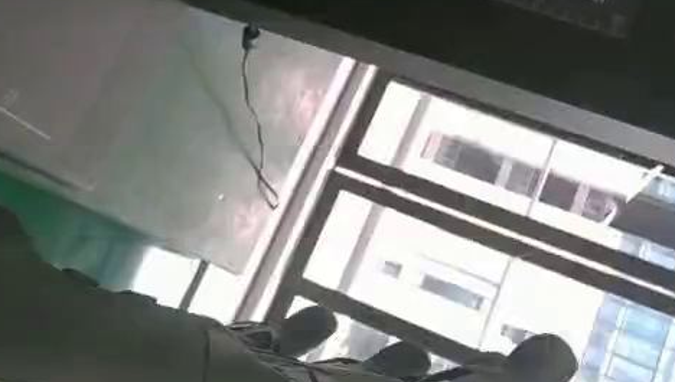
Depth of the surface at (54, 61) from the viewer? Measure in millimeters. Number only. 378
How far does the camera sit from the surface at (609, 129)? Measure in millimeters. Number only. 356
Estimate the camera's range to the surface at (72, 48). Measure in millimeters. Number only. 388
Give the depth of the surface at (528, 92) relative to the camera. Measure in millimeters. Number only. 359
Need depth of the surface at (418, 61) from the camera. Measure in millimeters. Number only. 383
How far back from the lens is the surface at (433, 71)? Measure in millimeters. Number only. 388
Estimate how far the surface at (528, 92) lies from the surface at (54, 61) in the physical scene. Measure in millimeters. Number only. 275
